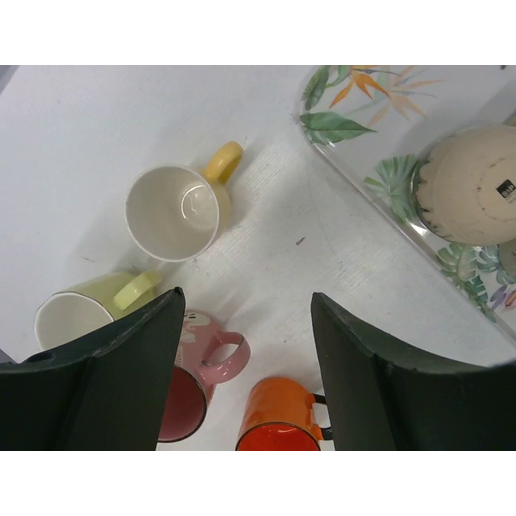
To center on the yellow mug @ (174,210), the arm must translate left.
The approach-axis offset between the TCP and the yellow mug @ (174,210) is 17 centimetres.
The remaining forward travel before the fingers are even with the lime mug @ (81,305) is 6 centimetres.
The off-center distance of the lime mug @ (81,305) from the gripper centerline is 15 centimetres left.
